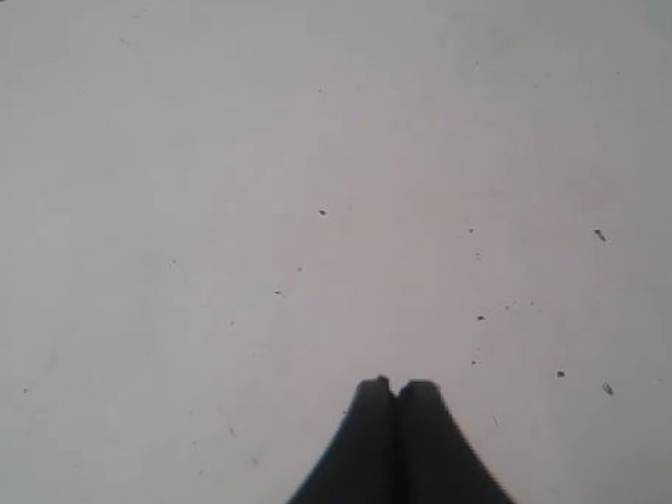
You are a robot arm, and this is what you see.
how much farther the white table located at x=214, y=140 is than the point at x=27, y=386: 9.6 centimetres
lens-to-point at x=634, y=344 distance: 27.5 centimetres
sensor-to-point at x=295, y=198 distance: 39.0 centimetres
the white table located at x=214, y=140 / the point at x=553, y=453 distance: 27.9 centimetres
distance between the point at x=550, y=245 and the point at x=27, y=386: 24.8 centimetres
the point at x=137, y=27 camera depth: 55.6 centimetres
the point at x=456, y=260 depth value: 32.9 centimetres
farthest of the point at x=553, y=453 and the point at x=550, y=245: the point at x=550, y=245
